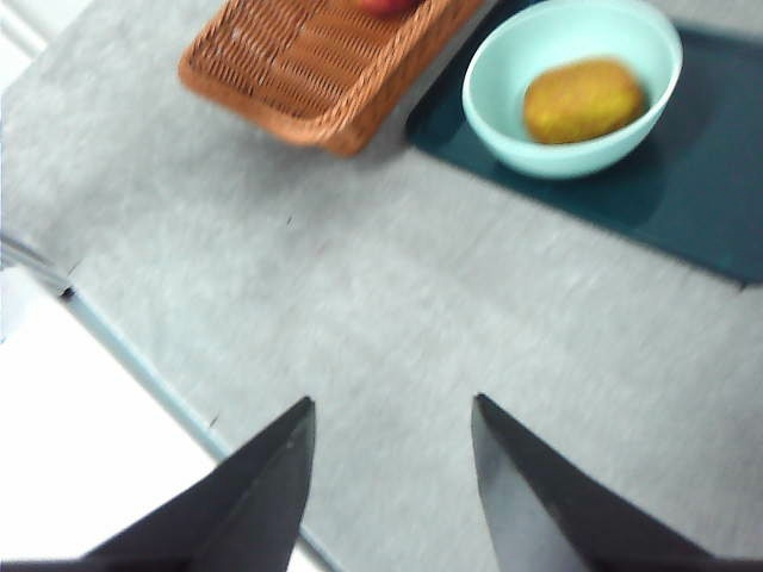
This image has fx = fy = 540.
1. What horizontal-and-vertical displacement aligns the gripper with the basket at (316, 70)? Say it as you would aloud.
Left by sixty-four millimetres, then up by seventy-six millimetres
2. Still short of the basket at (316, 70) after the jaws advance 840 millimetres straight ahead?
No
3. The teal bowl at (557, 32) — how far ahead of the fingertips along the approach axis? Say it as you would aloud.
Two hundred eighty-five millimetres
